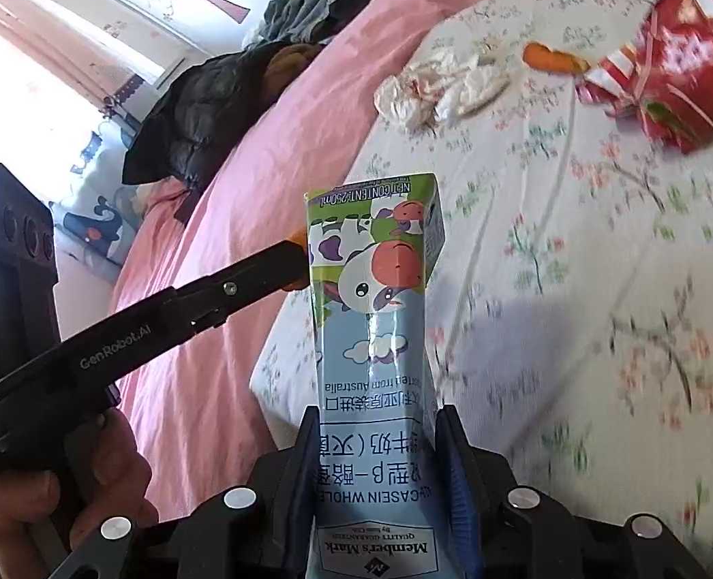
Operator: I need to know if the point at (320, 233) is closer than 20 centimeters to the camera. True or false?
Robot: true
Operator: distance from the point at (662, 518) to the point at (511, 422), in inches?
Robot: roughly 2.8 inches
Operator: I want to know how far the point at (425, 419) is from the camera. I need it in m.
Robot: It's about 0.096 meters away.
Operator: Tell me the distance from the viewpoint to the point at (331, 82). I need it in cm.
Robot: I'd estimate 51.2 centimeters.
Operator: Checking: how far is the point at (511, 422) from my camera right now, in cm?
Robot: Looks like 14.7 centimeters.
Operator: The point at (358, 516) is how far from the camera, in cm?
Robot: Depth: 8.8 centimeters.
